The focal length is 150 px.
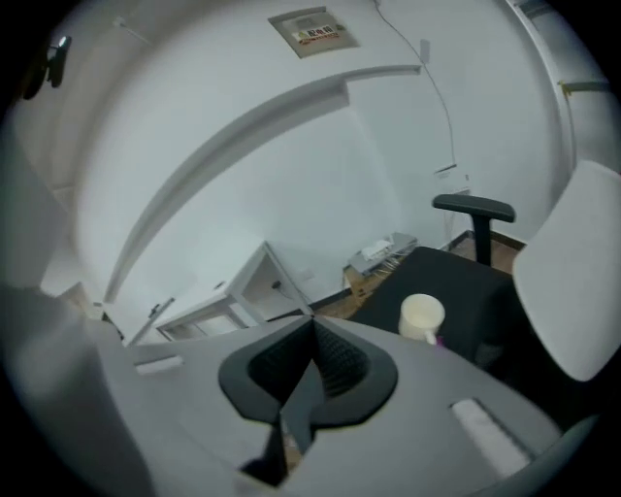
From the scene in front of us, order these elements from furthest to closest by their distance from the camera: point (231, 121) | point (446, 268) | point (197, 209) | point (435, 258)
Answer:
point (197, 209) → point (231, 121) → point (435, 258) → point (446, 268)

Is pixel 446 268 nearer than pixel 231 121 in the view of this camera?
Yes

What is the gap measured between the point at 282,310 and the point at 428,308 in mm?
1196

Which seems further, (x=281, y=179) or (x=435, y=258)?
(x=281, y=179)

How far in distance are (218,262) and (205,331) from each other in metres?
1.115

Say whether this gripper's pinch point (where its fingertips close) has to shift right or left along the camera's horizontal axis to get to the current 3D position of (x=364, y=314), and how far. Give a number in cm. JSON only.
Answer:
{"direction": "right", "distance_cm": 15.8}

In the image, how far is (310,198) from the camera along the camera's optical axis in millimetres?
925

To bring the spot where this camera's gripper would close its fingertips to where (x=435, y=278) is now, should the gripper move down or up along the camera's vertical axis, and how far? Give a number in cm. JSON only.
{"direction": "down", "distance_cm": 5.0}

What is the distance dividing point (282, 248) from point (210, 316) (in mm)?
624

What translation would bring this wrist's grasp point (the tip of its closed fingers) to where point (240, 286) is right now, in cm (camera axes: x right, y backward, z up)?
(-29.7, -45.0, -12.6)

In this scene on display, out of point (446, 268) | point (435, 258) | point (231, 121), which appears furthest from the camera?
point (231, 121)

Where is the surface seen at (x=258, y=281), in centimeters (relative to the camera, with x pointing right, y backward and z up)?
(-44.0, -111.2, -29.9)

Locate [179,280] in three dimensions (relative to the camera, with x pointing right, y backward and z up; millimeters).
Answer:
(-1311, -1122, -358)

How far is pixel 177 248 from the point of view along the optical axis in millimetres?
1007

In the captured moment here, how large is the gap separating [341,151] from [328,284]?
0.969 meters

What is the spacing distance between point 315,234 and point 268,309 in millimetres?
807

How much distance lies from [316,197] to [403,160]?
637 mm

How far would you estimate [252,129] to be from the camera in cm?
74.4

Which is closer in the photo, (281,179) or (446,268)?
(446,268)

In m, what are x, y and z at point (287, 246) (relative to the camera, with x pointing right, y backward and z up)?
(-0.184, -1.030, -0.017)

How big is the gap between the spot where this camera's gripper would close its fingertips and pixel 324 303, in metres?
1.189

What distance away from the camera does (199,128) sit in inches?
23.75

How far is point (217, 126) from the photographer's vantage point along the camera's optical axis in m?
0.613

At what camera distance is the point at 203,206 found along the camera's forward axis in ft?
2.959

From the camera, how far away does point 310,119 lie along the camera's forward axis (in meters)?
0.751

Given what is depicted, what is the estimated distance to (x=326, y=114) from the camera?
73.9 centimetres

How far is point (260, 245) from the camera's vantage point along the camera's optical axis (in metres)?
0.926
